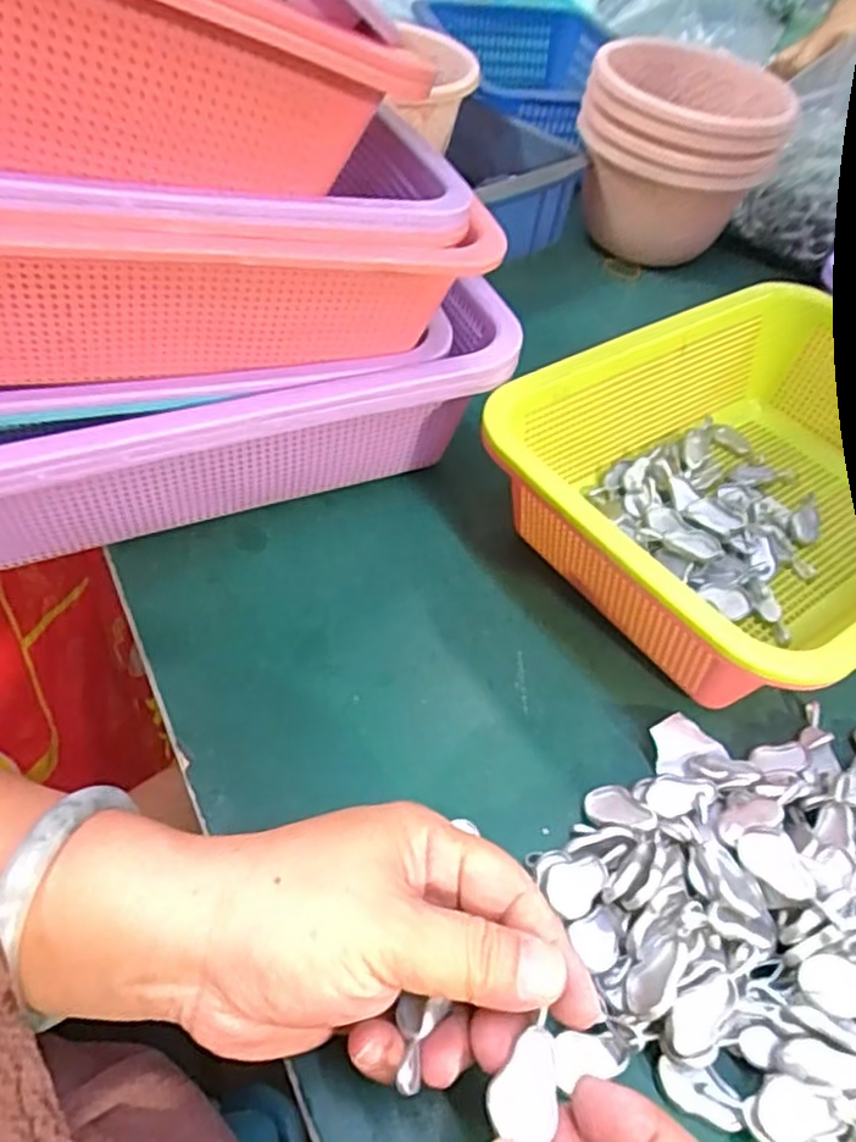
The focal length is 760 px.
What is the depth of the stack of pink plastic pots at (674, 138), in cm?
62.5
